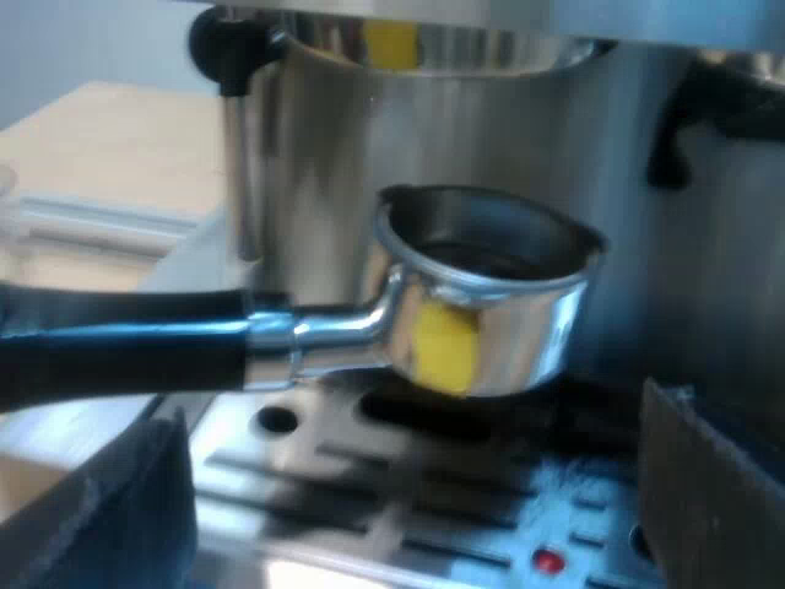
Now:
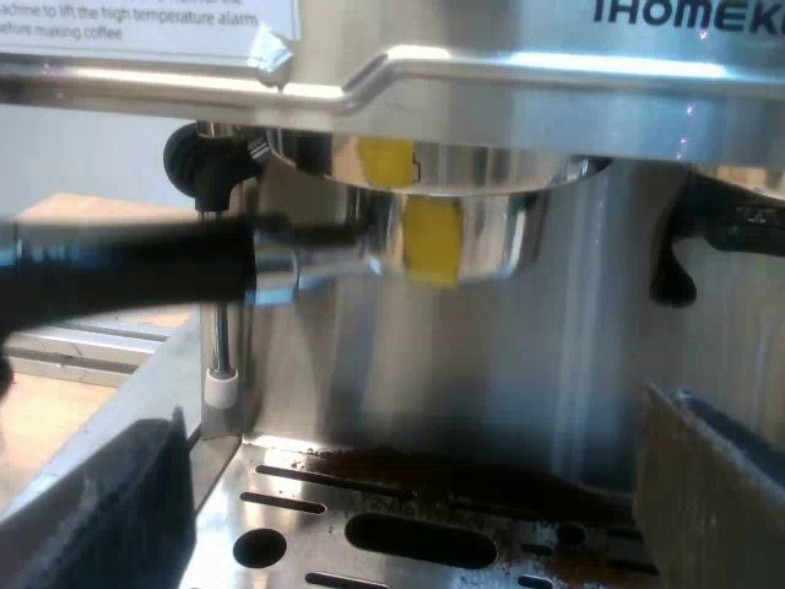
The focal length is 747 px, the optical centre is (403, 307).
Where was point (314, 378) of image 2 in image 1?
[331, 265]
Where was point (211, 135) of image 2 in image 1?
[230, 19]
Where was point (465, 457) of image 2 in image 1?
hidden
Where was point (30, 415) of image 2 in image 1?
hidden
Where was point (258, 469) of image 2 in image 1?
hidden
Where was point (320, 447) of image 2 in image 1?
hidden
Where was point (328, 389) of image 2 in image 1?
[344, 276]
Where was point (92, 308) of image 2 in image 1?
moved
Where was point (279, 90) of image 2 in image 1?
out of view
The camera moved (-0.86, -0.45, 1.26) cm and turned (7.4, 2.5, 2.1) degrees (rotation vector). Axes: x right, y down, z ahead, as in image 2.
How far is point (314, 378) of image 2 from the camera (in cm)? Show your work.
Same point in image 1: (331, 265)
Lens distortion: small
With the camera's turn undone = (331, 265) rotated by (-7.4, -2.5, -2.1) degrees = (298, 365)
Parallax in x = 298 - 314 = -16 px
Pixels from centre = 298 - 403 = -105 px
Depth = (focal length × move right - pixels from centre × move ahead) / parallax = (747 × (-0.86) - (-105) × 1.26) / (-16) = (-642.42 - (-132.3)) / (-16) = -510.12 / (-16) = 31.9 cm
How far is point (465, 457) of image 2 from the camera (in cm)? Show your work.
Same point in image 1: hidden, so can't triangulate
Estimated depth ≈ 31.4 cm
